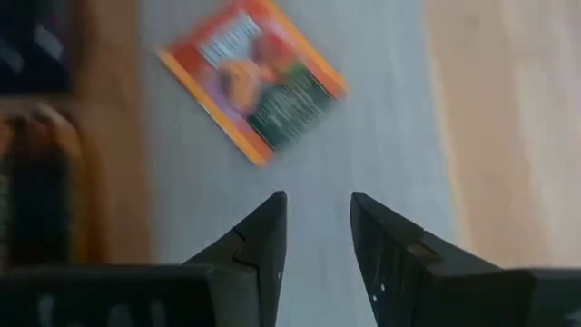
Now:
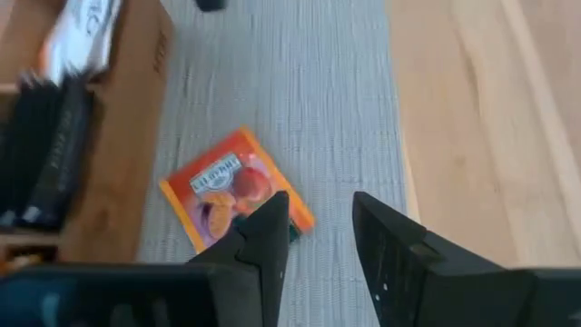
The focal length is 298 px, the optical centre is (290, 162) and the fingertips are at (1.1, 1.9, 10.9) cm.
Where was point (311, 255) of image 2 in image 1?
[343, 123]
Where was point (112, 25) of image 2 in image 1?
out of view
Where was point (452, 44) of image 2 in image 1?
out of view
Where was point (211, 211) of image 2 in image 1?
[230, 81]
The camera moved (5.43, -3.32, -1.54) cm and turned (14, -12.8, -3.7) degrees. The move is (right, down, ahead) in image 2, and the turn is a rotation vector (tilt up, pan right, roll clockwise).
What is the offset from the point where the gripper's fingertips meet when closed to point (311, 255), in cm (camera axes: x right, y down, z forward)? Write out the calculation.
Same point in image 1: (343, 123)
Lens distortion: small
Corrected for the turn = (343, 123) rotated by (-14, 12.8, 3.7) degrees = (416, 202)
Parallax in x = 416 − 311 = 105 px
Pixels from centre = 416 − 290 = 126 px
Depth = (focal length × move right − pixels from centre × move ahead) / parallax = (298 × 5.43 − 126 × (-1.54)) / 105 = (1618.14 − (-194.04)) / 105 = 1812.18 / 105 = 17.3 cm
Right of the camera = (x − centre x) × depth / focal length = (311 − 290) × 17.3 / 298 = 1.2 cm
Down from the camera = (y − centre y) × depth / focal length = (255 − 162) × 17.3 / 298 = 5.4 cm
From the fingertips = (right, down, depth) − fingertips = (1.2, 5.4, 17.3) − (1.1, 1.9, 10.9) = (0.1, 3.5, 6.4) cm
If I closed now, would that point be between the fingertips? no
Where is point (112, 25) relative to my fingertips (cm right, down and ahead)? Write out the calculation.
Same point in image 1: out of view, so can't triangulate
Depth by eye ≈ 15.2 cm
Right of the camera ≈ -9.2 cm
Down from the camera ≈ -7.1 cm
From the fingertips = (right, down, depth) − fingertips = (-9.2, -7.1, 15.2) − (1.1, 1.9, 10.9) = (-10.3, -9.0, 4.3) cm
If I closed now, would that point be between the fingertips? no
